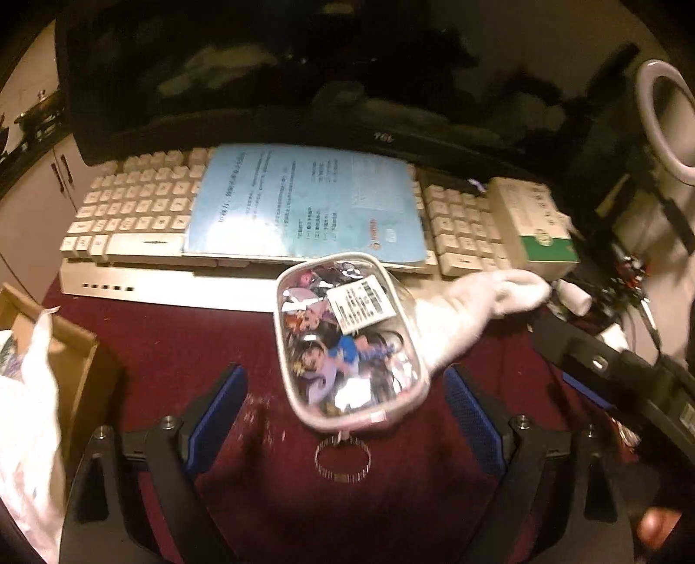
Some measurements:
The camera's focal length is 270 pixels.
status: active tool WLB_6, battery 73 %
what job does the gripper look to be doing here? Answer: picking up or placing a small pouch
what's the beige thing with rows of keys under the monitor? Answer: a computer keyboard
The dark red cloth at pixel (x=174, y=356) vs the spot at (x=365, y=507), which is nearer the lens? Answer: The spot at (x=365, y=507).
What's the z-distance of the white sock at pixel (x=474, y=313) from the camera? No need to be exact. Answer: About 0.15 m.
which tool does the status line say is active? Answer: The active tool is WLB_6.
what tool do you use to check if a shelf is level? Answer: a spirit level
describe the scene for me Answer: A gripper with blue-padded fingers is over a dark red surface with a cartoon pouch, a white cloth item, a keyboard with a blue paper on it, and a monitor behind.
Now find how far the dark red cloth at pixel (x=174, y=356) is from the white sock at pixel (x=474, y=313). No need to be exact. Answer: About 0.19 m.
